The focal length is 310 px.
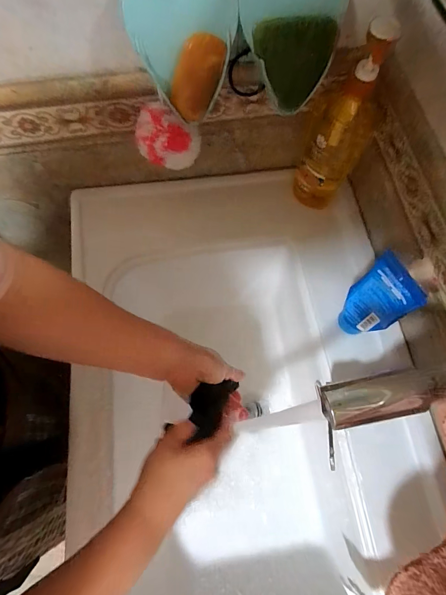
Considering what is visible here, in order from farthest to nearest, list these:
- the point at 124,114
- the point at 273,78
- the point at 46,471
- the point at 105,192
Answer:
the point at 105,192
the point at 124,114
the point at 46,471
the point at 273,78

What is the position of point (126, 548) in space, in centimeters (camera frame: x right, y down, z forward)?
(-8.2, 21.3, 26.7)

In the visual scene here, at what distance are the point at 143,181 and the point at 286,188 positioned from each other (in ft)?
0.818

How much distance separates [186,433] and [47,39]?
0.455 meters

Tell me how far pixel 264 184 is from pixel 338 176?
0.398ft

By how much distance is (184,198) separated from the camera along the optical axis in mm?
558

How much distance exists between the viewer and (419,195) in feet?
1.237

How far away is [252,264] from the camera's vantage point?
57.9cm

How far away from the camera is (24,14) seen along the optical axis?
1.046ft

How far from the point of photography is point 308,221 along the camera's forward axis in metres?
0.569

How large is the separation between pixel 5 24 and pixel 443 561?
658 millimetres

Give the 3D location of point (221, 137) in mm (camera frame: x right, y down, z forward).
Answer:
(-3, -248, 486)

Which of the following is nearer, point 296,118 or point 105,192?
point 296,118

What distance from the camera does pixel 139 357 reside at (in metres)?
0.360

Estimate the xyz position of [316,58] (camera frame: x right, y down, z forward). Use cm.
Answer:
(9.5, -24.1, 31.7)

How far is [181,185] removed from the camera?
550 millimetres

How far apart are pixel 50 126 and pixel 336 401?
0.487 m

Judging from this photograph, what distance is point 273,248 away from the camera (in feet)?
1.807

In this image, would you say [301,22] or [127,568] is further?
[301,22]

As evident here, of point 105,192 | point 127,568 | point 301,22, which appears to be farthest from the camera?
point 105,192

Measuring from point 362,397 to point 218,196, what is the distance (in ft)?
1.454

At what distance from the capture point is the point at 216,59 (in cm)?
31.5

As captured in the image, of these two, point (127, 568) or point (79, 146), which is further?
point (79, 146)
